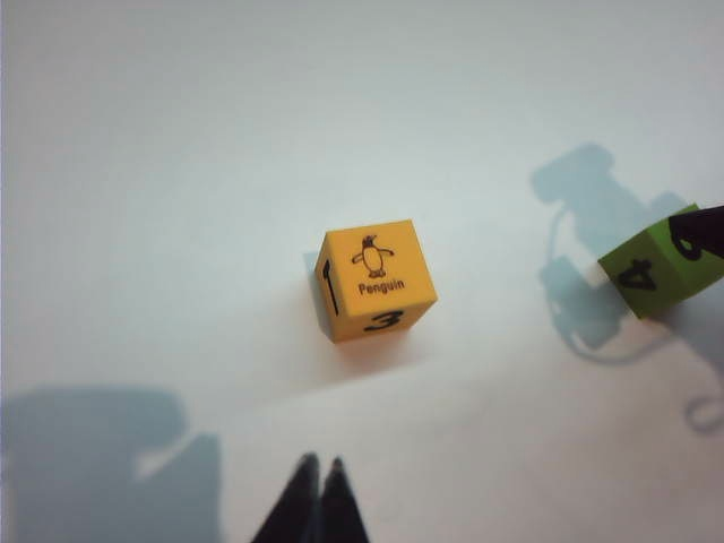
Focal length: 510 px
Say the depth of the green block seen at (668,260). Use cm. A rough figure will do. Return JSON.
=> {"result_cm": 33}
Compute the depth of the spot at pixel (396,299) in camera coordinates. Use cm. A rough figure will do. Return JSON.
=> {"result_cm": 27}
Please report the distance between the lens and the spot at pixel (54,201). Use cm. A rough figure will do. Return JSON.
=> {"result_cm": 30}
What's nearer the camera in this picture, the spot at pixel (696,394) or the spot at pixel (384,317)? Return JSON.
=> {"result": "spot at pixel (384,317)"}
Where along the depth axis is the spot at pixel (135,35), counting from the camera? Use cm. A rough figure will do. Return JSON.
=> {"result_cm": 36}
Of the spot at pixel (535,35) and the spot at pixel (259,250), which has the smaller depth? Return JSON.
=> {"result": "spot at pixel (259,250)"}
